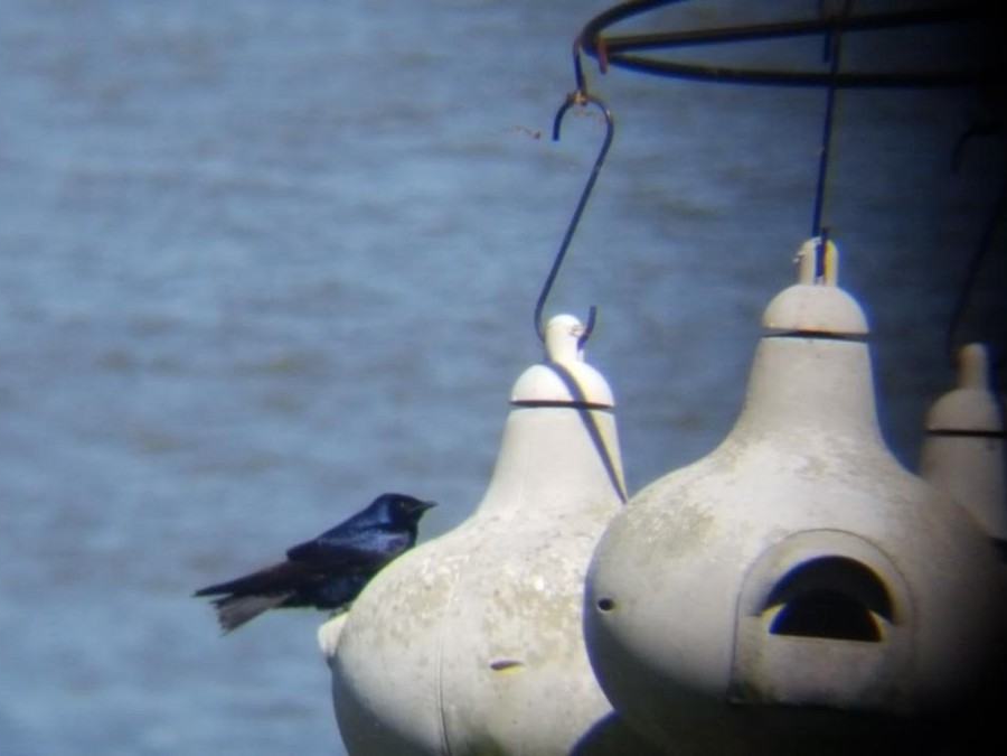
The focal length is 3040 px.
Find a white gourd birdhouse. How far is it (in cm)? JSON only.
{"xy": [790, 562], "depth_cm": 181.7}
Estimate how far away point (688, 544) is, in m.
1.839
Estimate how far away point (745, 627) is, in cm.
181.9
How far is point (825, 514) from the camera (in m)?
1.833
